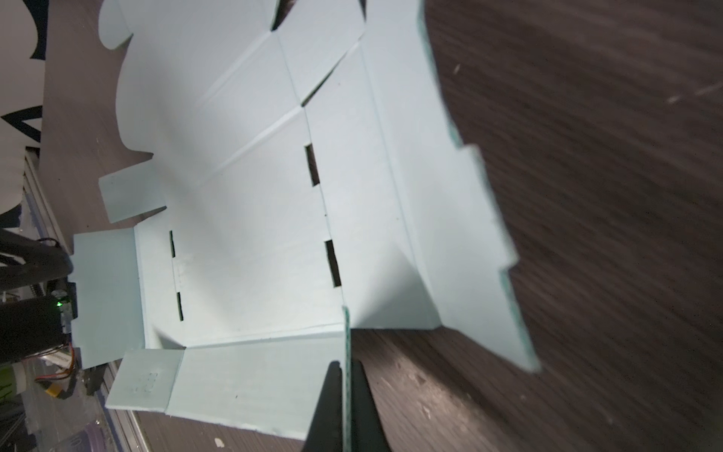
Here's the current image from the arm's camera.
Depth to pixel column 52, row 179, please.
37.0 cm.

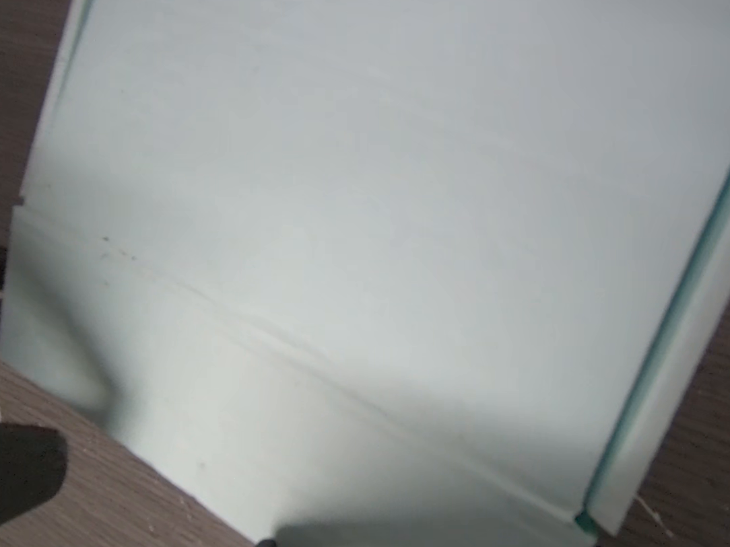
Depth to pixel column 355, row 59, please.
9.1 cm.

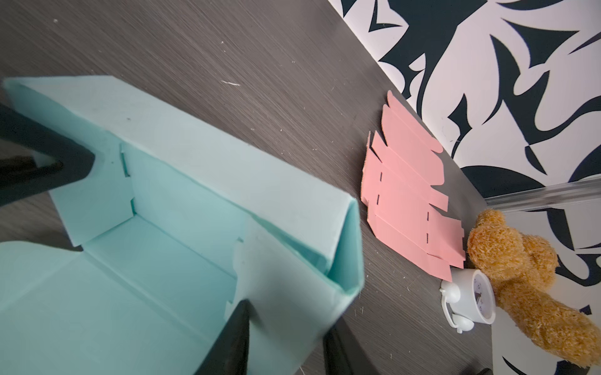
Depth to pixel column 233, row 148, please.
9.7 cm.

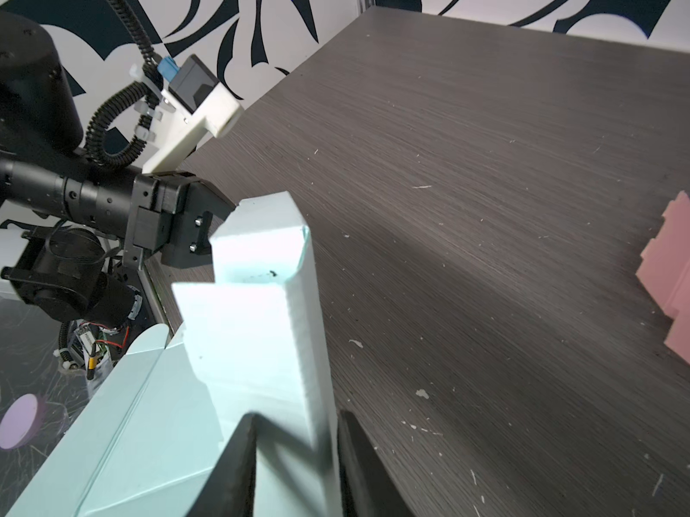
Depth to pixel column 280, row 102, please.
58.8 cm.

